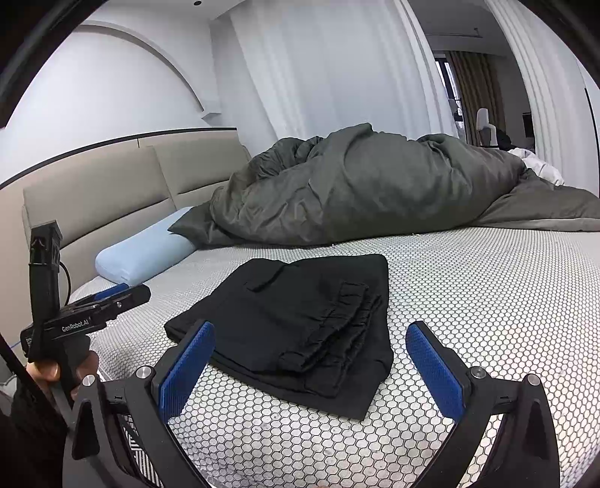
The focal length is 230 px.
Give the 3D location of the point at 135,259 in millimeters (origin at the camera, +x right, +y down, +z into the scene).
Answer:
(-634, 4, 684)

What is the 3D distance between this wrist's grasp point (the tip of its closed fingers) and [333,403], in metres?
0.120

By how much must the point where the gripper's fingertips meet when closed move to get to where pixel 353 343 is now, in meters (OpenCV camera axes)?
(0.049, 0.059, 0.115)

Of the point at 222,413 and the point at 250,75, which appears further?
the point at 250,75

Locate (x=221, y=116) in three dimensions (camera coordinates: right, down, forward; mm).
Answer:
(-941, -1541, 2055)

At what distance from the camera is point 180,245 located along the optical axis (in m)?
0.865

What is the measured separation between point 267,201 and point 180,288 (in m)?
0.434

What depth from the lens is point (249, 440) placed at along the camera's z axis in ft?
0.568

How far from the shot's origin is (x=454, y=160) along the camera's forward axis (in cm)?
52.5

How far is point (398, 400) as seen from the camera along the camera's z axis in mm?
188

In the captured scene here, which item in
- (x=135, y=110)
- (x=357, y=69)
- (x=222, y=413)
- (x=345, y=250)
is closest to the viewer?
(x=222, y=413)

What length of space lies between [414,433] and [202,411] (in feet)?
0.753

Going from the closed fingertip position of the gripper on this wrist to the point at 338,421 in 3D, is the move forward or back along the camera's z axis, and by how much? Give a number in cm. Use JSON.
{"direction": "forward", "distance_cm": 5.3}

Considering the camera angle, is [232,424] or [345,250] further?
[345,250]

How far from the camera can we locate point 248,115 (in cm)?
199.0

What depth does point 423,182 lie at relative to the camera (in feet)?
1.742

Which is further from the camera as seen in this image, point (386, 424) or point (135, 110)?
point (135, 110)

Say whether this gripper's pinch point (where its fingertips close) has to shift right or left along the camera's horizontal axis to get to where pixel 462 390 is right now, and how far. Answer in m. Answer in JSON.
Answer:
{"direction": "right", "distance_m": 0.052}

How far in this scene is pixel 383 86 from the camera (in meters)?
1.510

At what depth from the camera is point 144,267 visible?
27.37 inches

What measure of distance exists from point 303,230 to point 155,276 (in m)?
0.579

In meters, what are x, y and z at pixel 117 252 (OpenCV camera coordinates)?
(-0.766, -0.021, 0.701)

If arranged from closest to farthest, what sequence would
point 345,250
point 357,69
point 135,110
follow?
point 345,250
point 135,110
point 357,69

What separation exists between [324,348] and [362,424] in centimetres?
9.8

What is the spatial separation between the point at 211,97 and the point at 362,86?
4.999 feet

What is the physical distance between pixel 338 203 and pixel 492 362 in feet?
1.835

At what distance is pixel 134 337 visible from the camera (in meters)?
0.369
